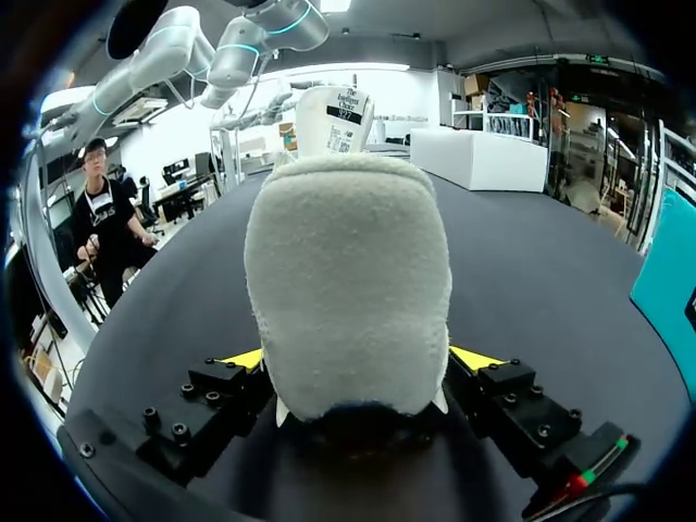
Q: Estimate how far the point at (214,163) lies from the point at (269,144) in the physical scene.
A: Around 2.681 m, point to point.
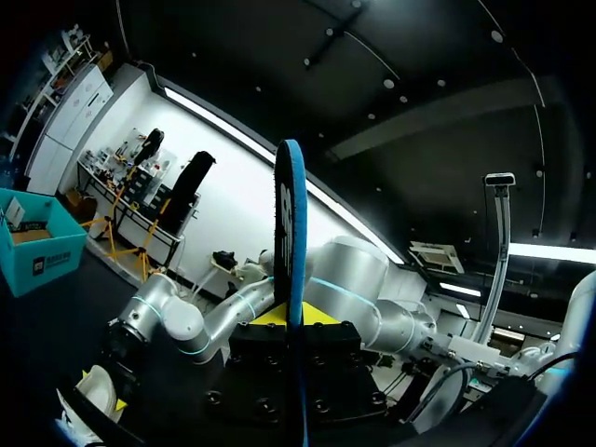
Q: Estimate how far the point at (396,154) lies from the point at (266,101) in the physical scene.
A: Around 2.254 m, point to point.
